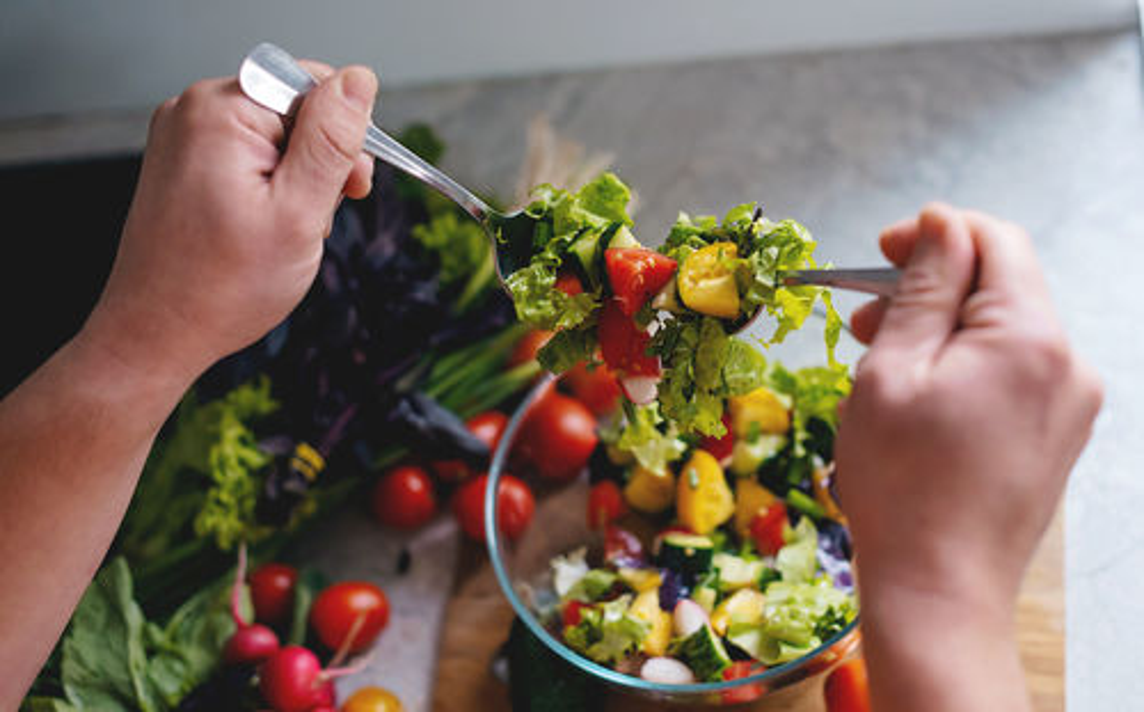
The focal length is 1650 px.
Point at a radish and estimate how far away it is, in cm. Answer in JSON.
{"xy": [248, 633], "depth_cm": 90.7}
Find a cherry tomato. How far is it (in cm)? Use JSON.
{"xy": [557, 436], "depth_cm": 92.1}
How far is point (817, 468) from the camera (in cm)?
89.3
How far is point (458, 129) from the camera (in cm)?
113.9
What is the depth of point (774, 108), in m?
1.08
